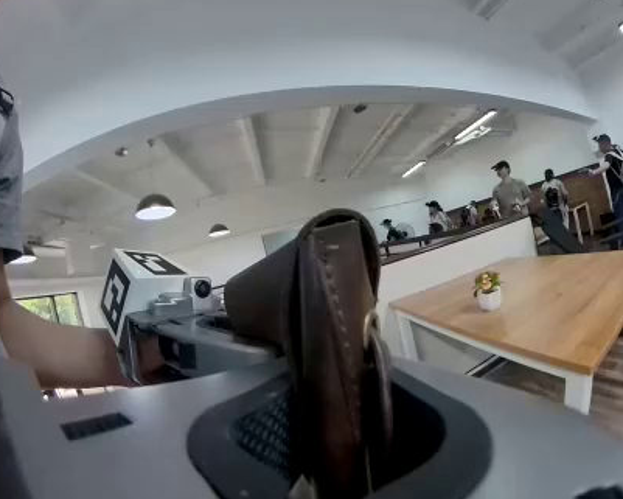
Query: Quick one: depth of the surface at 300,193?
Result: 6.45 meters.
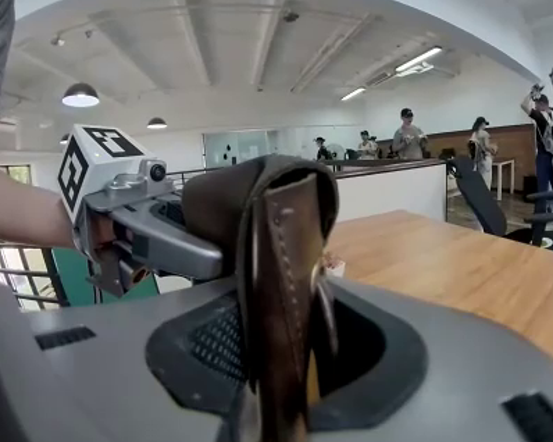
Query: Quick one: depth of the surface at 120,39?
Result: 2.53 meters.
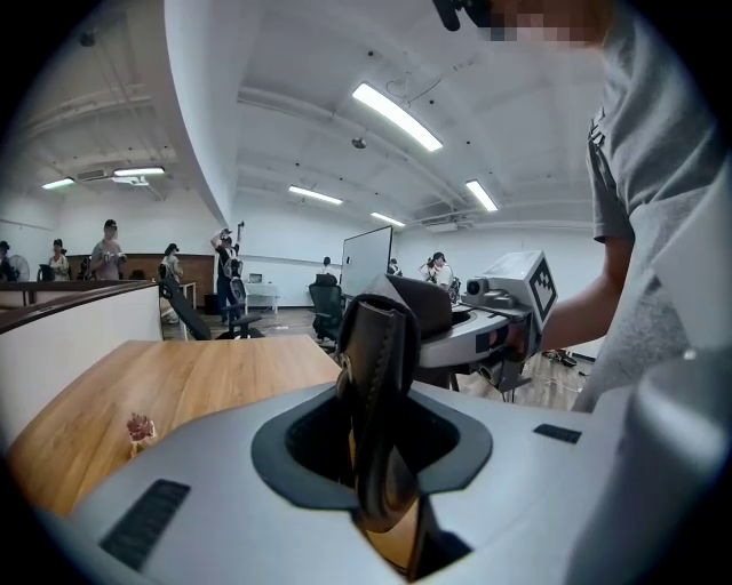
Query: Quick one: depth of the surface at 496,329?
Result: 0.14 meters.
